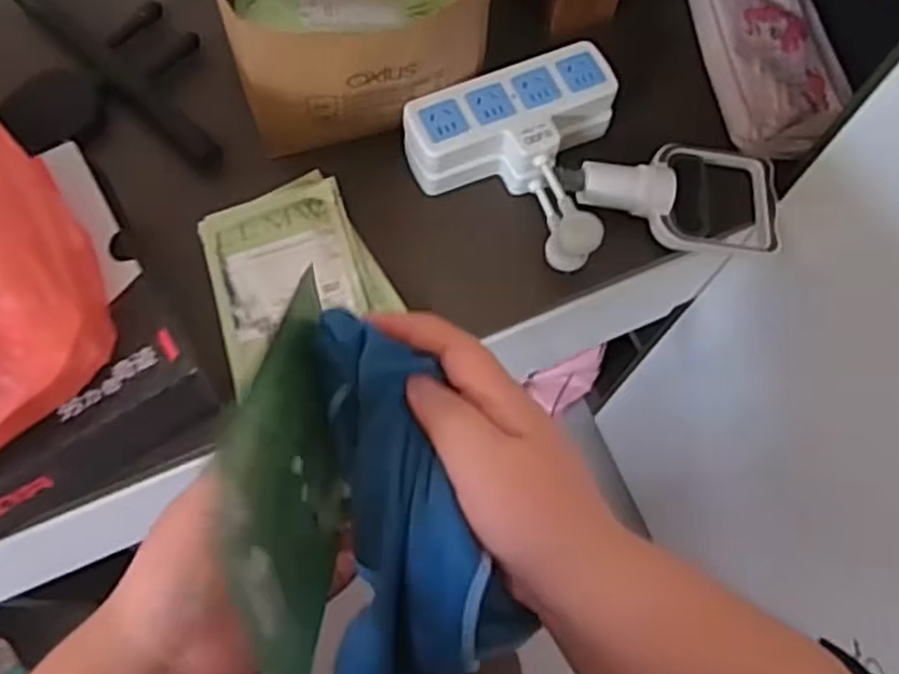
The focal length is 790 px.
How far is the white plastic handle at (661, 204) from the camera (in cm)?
65.9
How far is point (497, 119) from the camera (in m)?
0.639
